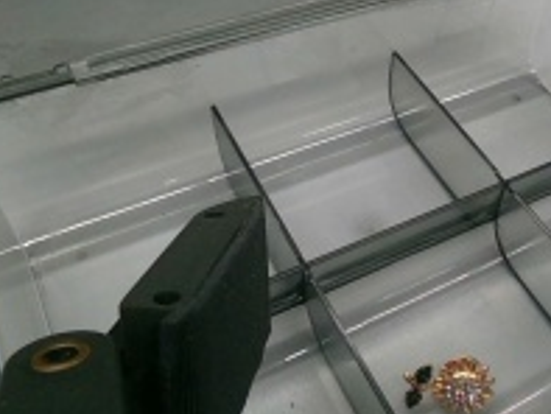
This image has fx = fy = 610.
distance camera to point (x=398, y=295):
6.3 inches
more distant of point (x=331, y=186) / the small gold flower brooch at (x=460, y=390):
Point (x=331, y=186)
distance from point (x=398, y=295) to point (x=530, y=359):
1.5 inches
d(the small gold flower brooch at (x=460, y=390), point (x=219, y=43)):
4.2 inches
